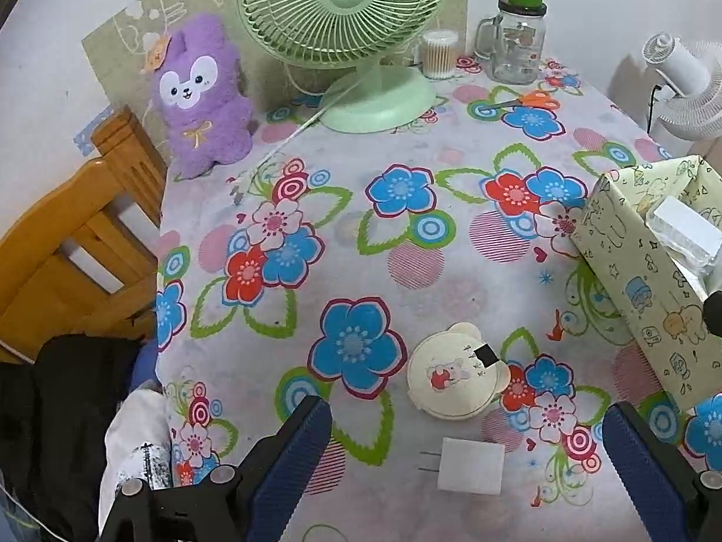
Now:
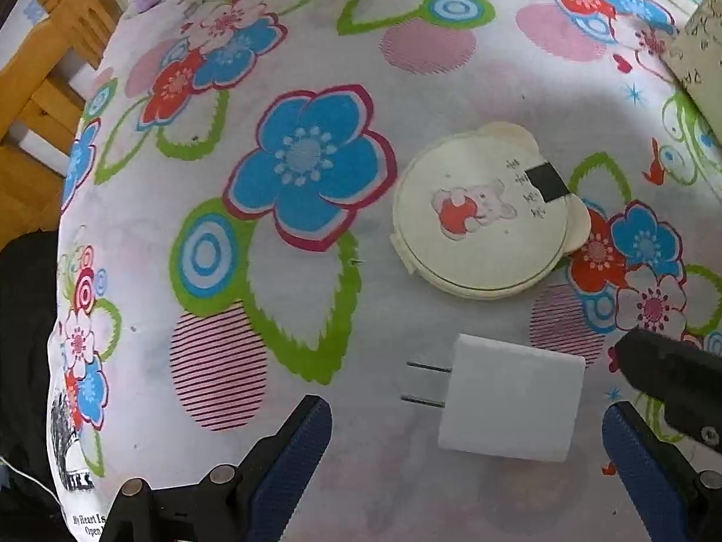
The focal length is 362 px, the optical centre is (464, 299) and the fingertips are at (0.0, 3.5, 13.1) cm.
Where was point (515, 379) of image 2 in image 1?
[471, 456]
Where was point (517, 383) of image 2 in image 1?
[472, 458]
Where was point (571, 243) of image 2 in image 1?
[499, 388]
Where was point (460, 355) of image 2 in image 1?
[445, 447]
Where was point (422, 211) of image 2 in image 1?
[422, 378]
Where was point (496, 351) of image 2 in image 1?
[461, 443]
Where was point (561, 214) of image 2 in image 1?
[493, 373]
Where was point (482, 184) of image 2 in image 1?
[451, 362]
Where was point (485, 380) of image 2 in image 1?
[457, 457]
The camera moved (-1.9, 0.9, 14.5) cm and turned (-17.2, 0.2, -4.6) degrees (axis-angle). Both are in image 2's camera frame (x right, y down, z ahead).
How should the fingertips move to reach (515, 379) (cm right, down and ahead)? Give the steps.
Same point in image 1: (471, 456)
Lens distortion: small
Without the rotation = (471, 456) rotated by (17.2, -0.2, 4.6) degrees = (462, 339)
Parallax in x = 462 − 515 = -53 px
Pixels from centre = 462 − 464 = -2 px
Depth = (focal length × move right − pixels from centre × move ahead) ÷ parallax = (362 × (-1.9) − (-2) × 14.5) ÷ (-53) = (-687.8 − (-29)) ÷ (-53) = -658.8 ÷ (-53) = 12.4 cm
Right of the camera = (x − centre x) × depth ÷ focal length = (515 − 464) × 12.4 ÷ 362 = 1.7 cm
Down from the camera = (y − centre y) × depth ÷ focal length = (379 − 299) × 12.4 ÷ 362 = 2.7 cm
From the fingertips = (right, down, depth) − fingertips = (1.7, 2.7, 12.4) − (0.0, 3.5, 13.1) = (1.7, -0.8, -0.7) cm
If I closed now, would that point be between the fingertips? yes
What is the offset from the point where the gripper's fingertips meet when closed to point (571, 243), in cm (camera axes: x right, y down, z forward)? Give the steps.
Same point in image 1: (499, 388)
Lens distortion: small
Without the rotation = (499, 388) rotated by (17.2, -0.2, 4.6) degrees = (494, 280)
Parallax in x = 494 − 571 = -77 px
Pixels from centre = 494 − 464 = 30 px
Depth = (focal length × move right − pixels from centre × move ahead) ÷ parallax = (362 × (-1.9) − 30 × 14.5) ÷ (-77) = (-687.8 − 435) ÷ (-77) = -1122.8 ÷ (-77) = 14.6 cm
Right of the camera ≈ 4.5 cm
Down from the camera ≈ -2.3 cm
From the fingertips = (right, down, depth) − fingertips = (4.5, -2.3, 14.6) − (0.0, 3.5, 13.1) = (4.5, -5.8, 1.5) cm
If I closed now, would that point be between the fingertips? no
